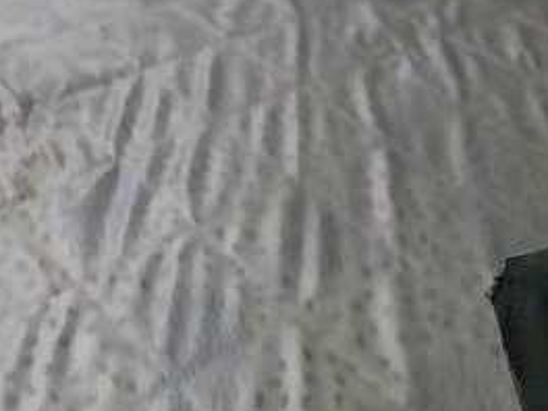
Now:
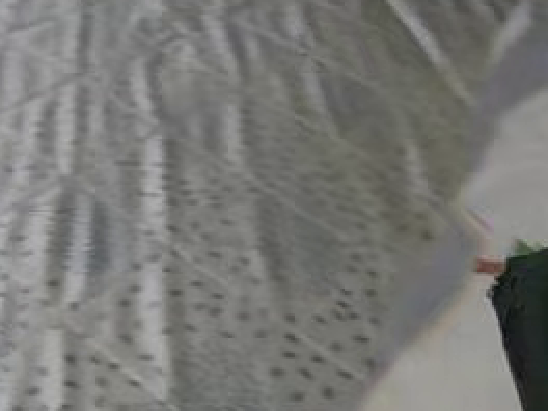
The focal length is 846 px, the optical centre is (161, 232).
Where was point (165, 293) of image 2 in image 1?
[398, 301]
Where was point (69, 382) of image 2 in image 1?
[309, 378]
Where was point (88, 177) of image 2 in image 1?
[315, 182]
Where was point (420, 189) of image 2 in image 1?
out of view
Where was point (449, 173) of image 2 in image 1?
out of view
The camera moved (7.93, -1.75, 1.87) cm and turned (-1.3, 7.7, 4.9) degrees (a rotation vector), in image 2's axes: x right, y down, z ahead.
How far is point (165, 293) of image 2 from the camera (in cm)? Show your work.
In image 1: (398, 301)
Lens distortion: small
Without the rotation = (398, 301) rotated by (1.3, -7.7, -4.9) degrees = (283, 265)
Shift in x = 283 − 165 = 118 px
Pixels from centre = 283 − 161 = 122 px
Depth = (focal length × move right − pixels from centre × move ahead) / shift = (846 × 7.93 − 122 × 1.87) / 118 = (6708.78 − 228.14) / 118 = 6480.64 / 118 = 54.9 cm
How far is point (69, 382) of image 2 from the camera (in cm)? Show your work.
In image 1: (309, 378)
Lens distortion: small
Without the rotation = (309, 378) rotated by (1.3, -7.7, -4.9) degrees = (204, 348)
Shift in x = 204 − 69 = 135 px
Pixels from centre = 204 − 161 = 43 px
Depth = (focal length × move right − pixels from centre × move ahead) / shift = (846 × 7.93 − 43 × 1.87) / 135 = (6708.78 − 80.41) / 135 = 6628.37 / 135 = 49.1 cm
